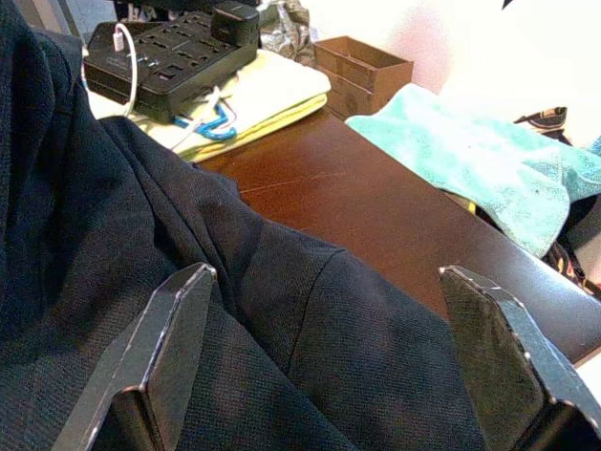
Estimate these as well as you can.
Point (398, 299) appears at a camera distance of 18.6 cm.
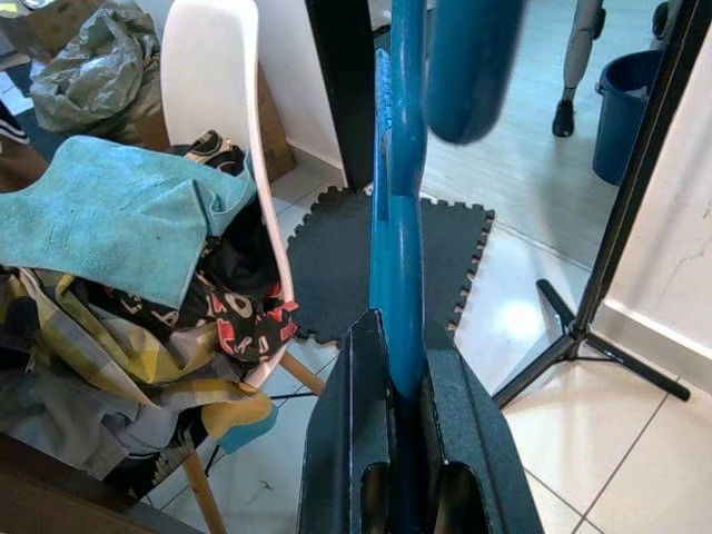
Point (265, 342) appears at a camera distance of 50.2 cm.
